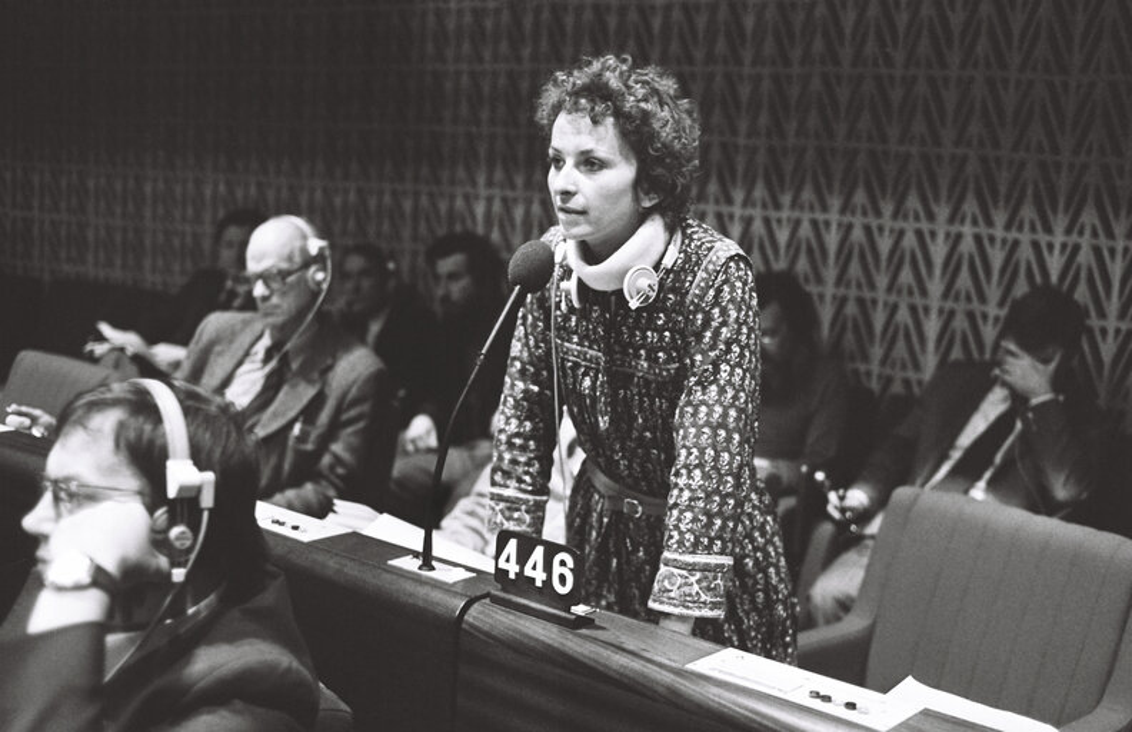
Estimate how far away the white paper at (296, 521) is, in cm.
480.5
